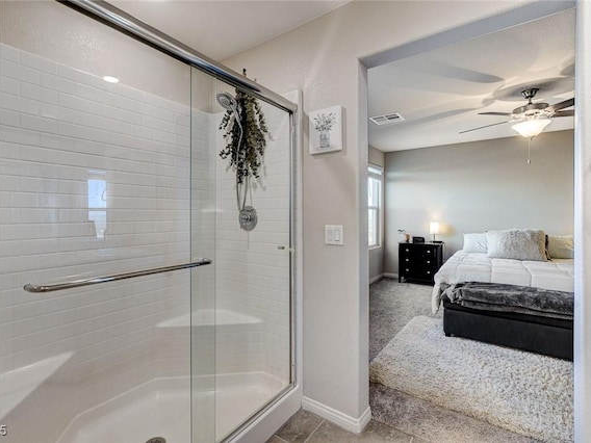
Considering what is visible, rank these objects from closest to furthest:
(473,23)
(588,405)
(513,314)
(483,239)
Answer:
1. (588,405)
2. (473,23)
3. (513,314)
4. (483,239)

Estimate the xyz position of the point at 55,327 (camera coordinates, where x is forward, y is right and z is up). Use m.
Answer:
(1.52, -1.27, -0.56)

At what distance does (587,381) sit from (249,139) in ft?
6.81

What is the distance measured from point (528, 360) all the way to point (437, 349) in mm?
679

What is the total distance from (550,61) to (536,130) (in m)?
0.87

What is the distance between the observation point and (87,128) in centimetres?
168

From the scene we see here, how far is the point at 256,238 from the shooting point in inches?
85.3

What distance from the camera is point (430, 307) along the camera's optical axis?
399 centimetres

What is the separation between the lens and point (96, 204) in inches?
67.5

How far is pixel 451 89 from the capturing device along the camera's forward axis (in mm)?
3059

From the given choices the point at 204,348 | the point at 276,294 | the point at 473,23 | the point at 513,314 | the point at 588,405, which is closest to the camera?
the point at 588,405

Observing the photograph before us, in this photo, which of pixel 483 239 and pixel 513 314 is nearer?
pixel 513 314

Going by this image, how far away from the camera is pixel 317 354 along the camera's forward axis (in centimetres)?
185

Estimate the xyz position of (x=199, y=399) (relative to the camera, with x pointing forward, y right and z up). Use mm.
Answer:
(1558, -510, -941)

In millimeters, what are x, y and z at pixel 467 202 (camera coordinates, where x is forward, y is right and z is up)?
(5292, 2932, 328)

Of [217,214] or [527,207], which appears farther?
[527,207]

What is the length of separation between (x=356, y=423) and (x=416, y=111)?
334 cm

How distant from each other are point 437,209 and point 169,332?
16.3 feet

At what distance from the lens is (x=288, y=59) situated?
1958 millimetres

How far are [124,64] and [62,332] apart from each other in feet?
5.39

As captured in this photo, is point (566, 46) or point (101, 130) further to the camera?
point (566, 46)

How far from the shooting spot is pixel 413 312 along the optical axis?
3779 millimetres

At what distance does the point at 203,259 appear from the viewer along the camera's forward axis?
6.16 feet
